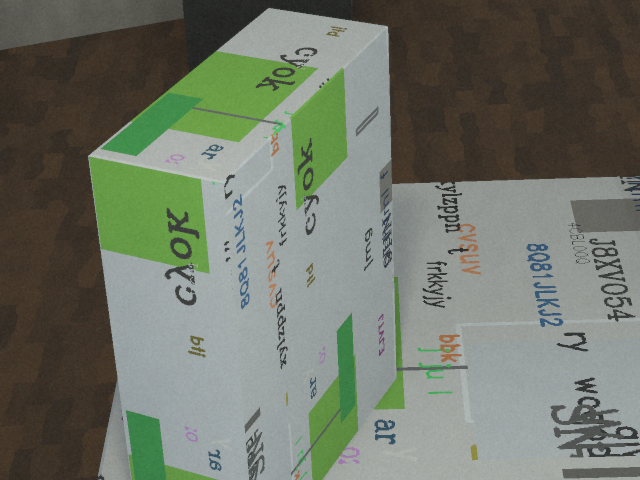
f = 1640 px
**distance from camera to point (7, 317)? I need it in cm. Reply in plain English.**
Point (7, 317) sits about 223.2 centimeters away.

**I want to know how far the box near (253, 254) is from the camera. I need it in cm. Reply in plain English.**
Somewhere near 68.9 centimeters.

**What's the camera-distance offset of point (63, 130) beyond point (193, 223)? I need it in cm. Reply in plain English.**
My estimate is 203.5 centimeters.

**Need the closer of point (473, 290) and point (271, 471) to the camera. Reply in plain English.**
point (271, 471)

**how far away is point (154, 177) from the camera in this shot
I need it in cm. Reply in plain English.**
That's 66.6 centimeters.

**how far is it point (154, 177) to the box near (253, 254)
I need it in cm. Reply in plain English.**
Just about 5.5 centimeters.

**What's the depth to point (172, 447)? I need it in cm. Reply in plain English.**
Estimated at 74.2 centimeters.

